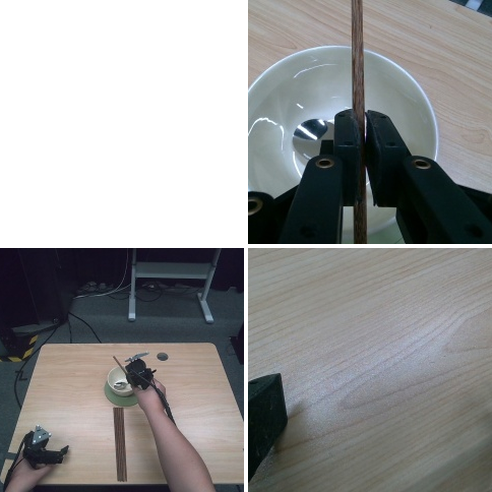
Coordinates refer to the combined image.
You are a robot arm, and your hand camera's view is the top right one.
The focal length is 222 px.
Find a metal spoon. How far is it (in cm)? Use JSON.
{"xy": [311, 128], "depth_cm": 18.2}
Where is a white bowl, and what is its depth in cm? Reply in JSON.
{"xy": [274, 116], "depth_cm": 16.5}
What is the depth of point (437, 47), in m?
0.253
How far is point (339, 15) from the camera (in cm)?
27.0
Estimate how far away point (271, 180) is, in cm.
14.8
